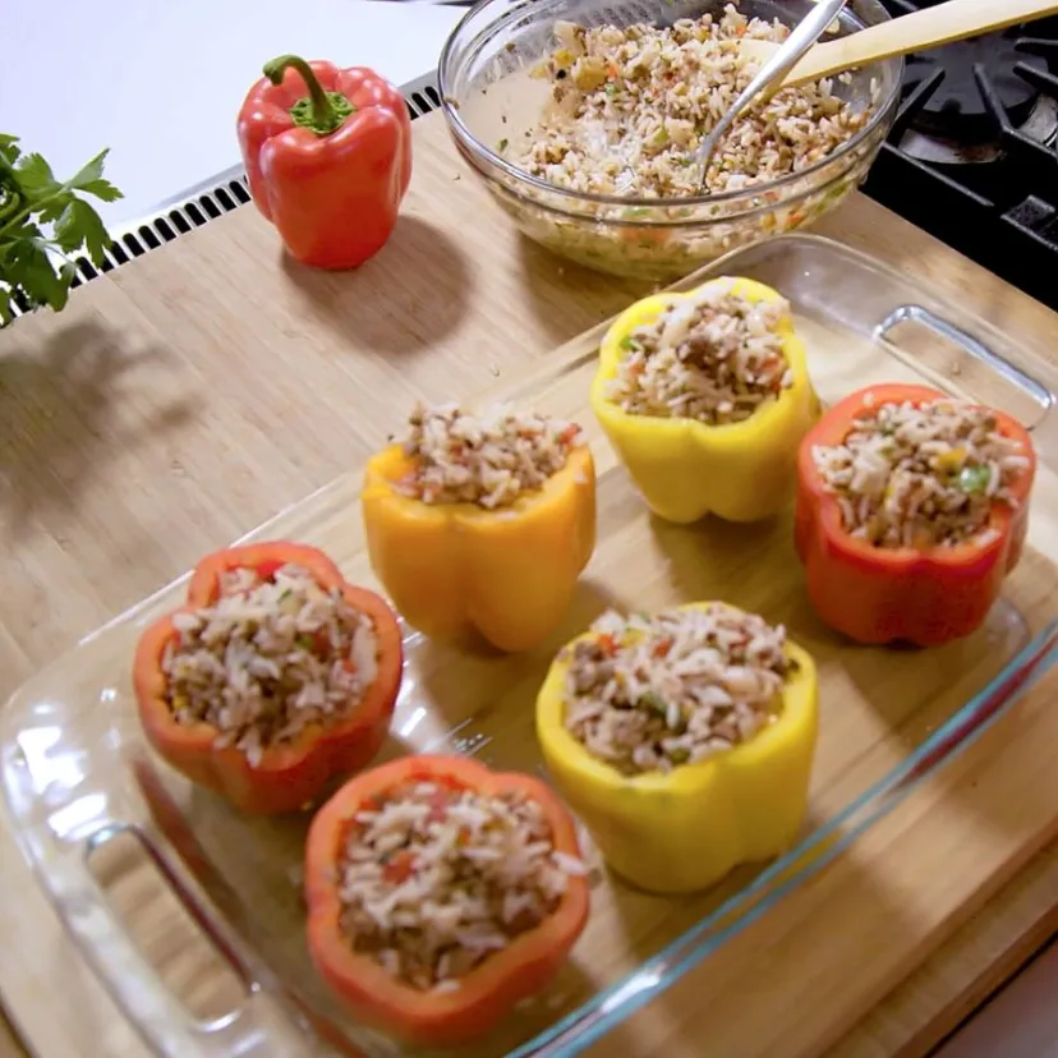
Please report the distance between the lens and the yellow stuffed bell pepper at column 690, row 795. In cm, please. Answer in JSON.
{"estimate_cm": 61}

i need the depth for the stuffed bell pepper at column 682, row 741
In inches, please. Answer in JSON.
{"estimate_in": 24}

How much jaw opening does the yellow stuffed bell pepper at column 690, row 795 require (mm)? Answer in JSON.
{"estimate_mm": 89}

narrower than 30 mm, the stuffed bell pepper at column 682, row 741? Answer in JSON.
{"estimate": false}

